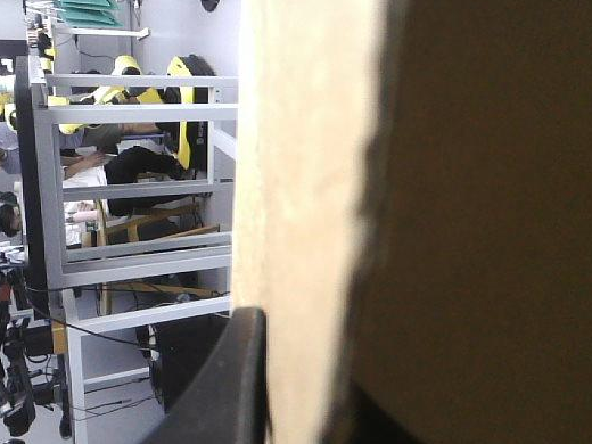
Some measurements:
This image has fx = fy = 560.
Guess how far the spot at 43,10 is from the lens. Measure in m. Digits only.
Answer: 3.402
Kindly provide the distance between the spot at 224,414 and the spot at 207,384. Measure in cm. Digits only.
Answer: 1.0
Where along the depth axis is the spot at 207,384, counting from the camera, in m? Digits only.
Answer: 0.086
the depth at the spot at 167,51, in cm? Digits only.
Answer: 433.6
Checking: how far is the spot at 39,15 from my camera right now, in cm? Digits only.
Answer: 341.7
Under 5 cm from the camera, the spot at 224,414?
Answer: Nope
